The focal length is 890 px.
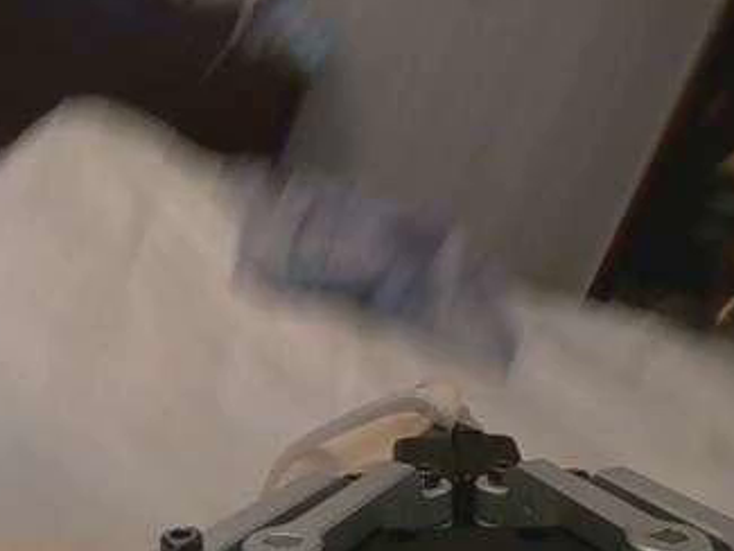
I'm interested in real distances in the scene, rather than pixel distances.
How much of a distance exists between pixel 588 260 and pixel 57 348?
3403mm

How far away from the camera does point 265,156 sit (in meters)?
3.12

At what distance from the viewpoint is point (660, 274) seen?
12.365 feet

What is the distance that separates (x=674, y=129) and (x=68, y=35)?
244.4 centimetres

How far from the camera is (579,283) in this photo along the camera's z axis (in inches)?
156.63

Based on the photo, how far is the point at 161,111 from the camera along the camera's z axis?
297.7 cm

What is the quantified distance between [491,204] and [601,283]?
1.980 ft

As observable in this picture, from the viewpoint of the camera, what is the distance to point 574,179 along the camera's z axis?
12.614 ft

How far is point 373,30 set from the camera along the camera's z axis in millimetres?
3531

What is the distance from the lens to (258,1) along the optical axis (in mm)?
2975

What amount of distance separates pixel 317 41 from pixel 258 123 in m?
0.63

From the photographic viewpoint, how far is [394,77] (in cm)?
359.3

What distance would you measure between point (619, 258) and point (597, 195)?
0.973ft

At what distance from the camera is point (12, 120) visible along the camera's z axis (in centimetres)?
290.1

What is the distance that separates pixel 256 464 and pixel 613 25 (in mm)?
3397

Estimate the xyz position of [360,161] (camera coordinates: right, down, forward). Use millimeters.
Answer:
(-24, -470, 3655)

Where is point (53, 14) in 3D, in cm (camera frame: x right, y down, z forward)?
(-99.7, -83.2, 283.8)

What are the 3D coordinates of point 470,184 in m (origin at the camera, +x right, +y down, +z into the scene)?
(0.445, -0.391, 3.768)
